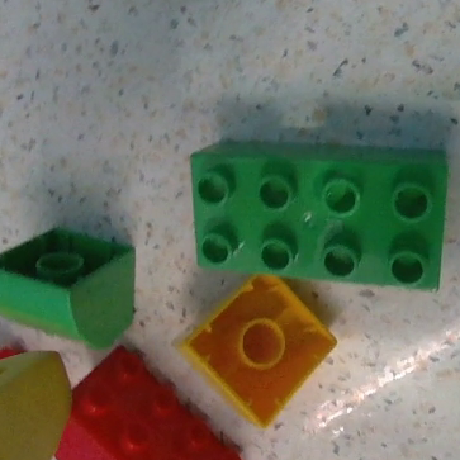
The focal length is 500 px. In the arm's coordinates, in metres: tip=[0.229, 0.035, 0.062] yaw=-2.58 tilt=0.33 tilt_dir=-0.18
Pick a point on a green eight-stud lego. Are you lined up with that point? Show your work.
Green eight-stud lego: pixel (323, 213)
Spot straight below the gripper: (358, 270)
Error right in the picture ≈ -0.006 m
Error up in the picture ≈ 0.023 m
Picture right, in the arm's axes = (cos(yaw), sin(yaw)) = (cos(-2.58), sin(-2.58)) = (-0.846, -0.533)
Picture up, in the arm's axes = (-sin(yaw), cos(yaw)) = (0.533, -0.846)
Move = error right * picture right + error up * picture up = -0.006 * (-0.846, -0.533) + 0.023 * (0.533, -0.846) = (0.017, -0.016) m
New position = tip + move = (0.229, 0.035) + (0.017, -0.016) = (0.246, 0.019) m
Length of the move = sqrt(0.017^2 + (-0.016)^2) = 0.023 m
Lined up (within 0.02 m)? 0.023 >= 0.02, so no
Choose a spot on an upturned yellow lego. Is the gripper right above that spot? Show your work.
Upturned yellow lego: pixel (257, 346)
Spot straight below the gripper: (358, 270)
Error right in the picture ≈ -0.026 m
Error up in the picture ≈ -0.018 m
Picture right, in the arm's axes = (cos(yaw), sin(yaw)) = (cos(-2.58), sin(-2.58)) = (-0.846, -0.533)
Picture up, in the arm's axes = (-sin(yaw), cos(yaw)) = (0.533, -0.846)
Move = error right * picture right + error up * picture up = -0.026 * (-0.846, -0.533) + (-0.018) * (0.533, -0.846) = (0.012, 0.029) m
New position = tip + move = (0.229, 0.035) + (0.012, 0.029) = (0.241, 0.064) m
Length of the move = sqrt(0.012^2 + 0.029^2) = 0.031 m
Lined up (within 0.02 m)? 0.031 >= 0.02, so no
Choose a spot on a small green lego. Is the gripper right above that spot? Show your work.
Small green lego: pixel (61, 283)
Spot straight below the gripper: (358, 270)
Error right in the picture ≈ -0.085 m
Error up in the picture ≈ -0.003 m
Picture right, in the arm's axes = (cos(yaw), sin(yaw)) = (cos(-2.58), sin(-2.58)) = (-0.846, -0.533)
Picture up, in the arm's axes = (-sin(yaw), cos(yaw)) = (0.533, -0.846)
Move = error right * picture right + error up * picture up = -0.085 * (-0.846, -0.533) + (-0.003) * (0.533, -0.846) = (0.070, 0.048) m
New position = tip + move = (0.229, 0.035) + (0.070, 0.048) = (0.299, 0.083) m
Length of the move = sqrt(0.070^2 + 0.048^2) = 0.085 m
Lined up (within 0.02 m)? 0.085 >= 0.02, so no
